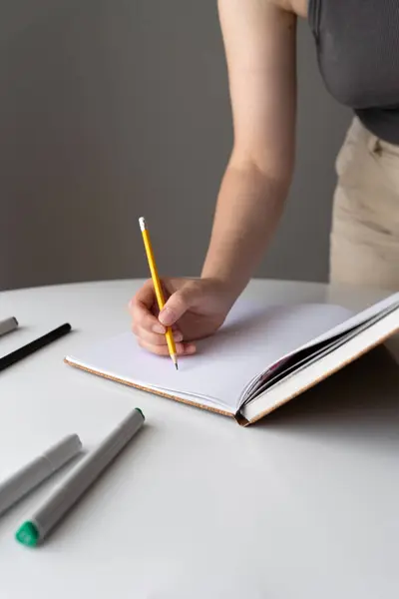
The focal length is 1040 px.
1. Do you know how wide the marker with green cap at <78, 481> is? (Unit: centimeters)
around 1.7cm
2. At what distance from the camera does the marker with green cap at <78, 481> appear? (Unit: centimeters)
around 76.3cm
